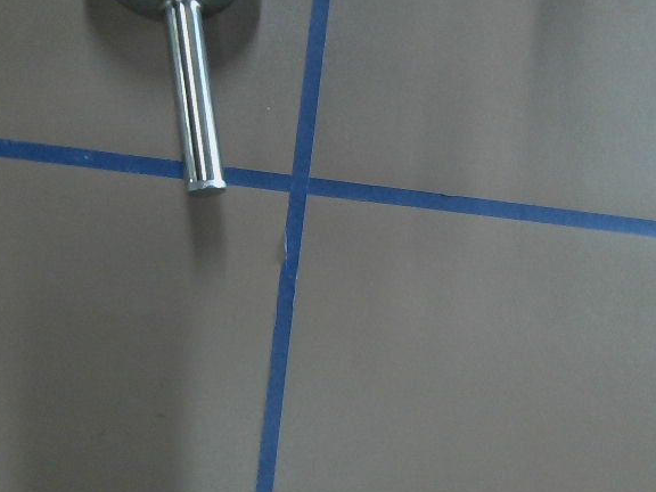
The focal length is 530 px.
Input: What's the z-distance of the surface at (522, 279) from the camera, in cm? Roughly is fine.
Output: 32 cm.
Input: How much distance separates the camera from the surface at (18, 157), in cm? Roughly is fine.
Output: The camera is 29 cm from the surface at (18, 157).
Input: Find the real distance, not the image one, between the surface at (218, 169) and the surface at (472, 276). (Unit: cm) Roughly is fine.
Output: Just about 16 cm.
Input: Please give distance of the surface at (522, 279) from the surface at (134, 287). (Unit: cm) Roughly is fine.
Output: I'd say 22 cm.
